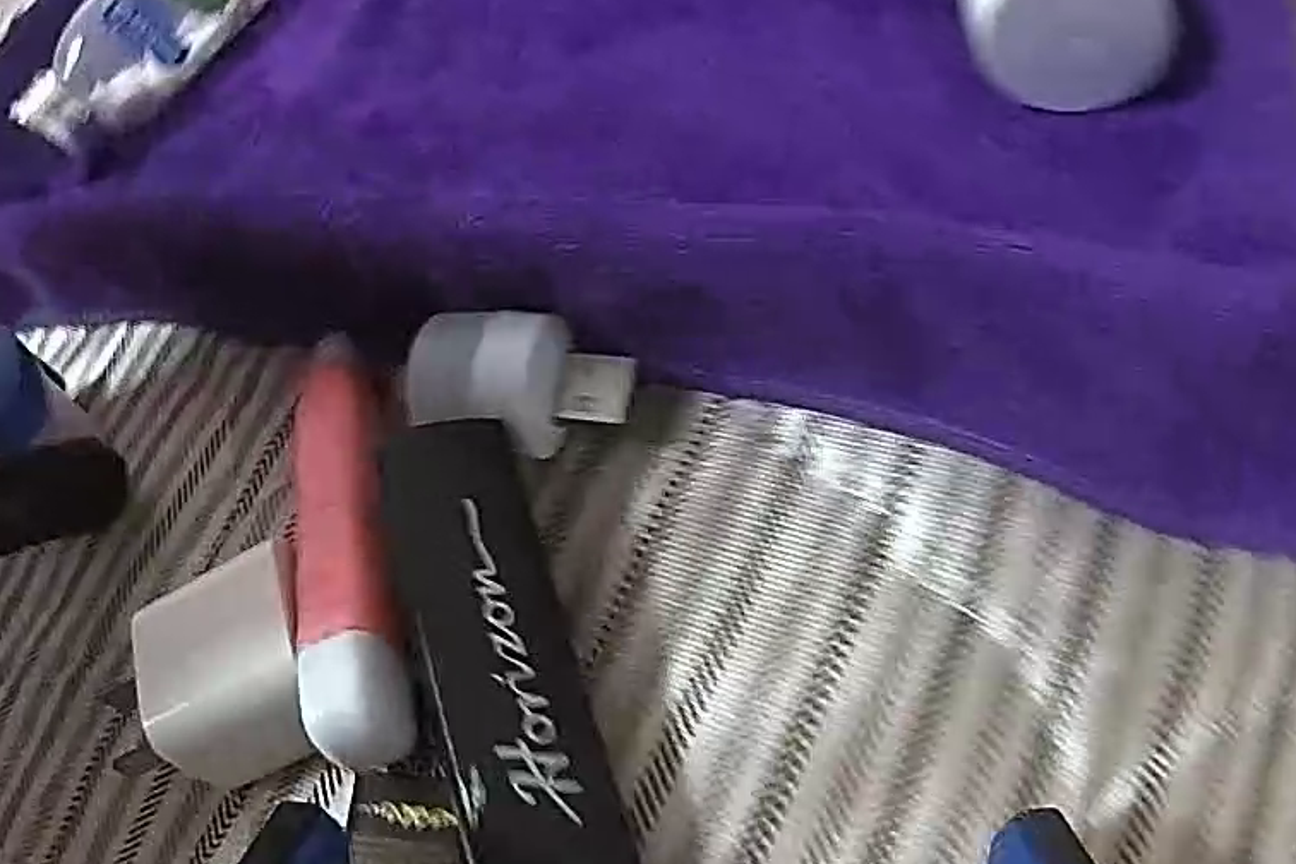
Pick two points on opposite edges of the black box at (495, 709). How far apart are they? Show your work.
True span ~ 2.1 cm
Endpoints: (431, 728), (584, 684)
Apparent span = sqrt((584 - 431)**2 + (728 - 684)**2) = 159 px
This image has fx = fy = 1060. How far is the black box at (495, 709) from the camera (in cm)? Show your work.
Depth = focal length * true span / apparent span = 1060 * 2.1 / 159 = 14.0 cm
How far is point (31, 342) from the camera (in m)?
0.23
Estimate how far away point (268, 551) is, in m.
0.15
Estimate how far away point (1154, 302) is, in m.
0.12
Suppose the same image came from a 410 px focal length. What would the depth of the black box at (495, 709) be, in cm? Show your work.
Depth = focal length * true span / apparent span = 410 * 2.1 / 159 = 5.4 cm
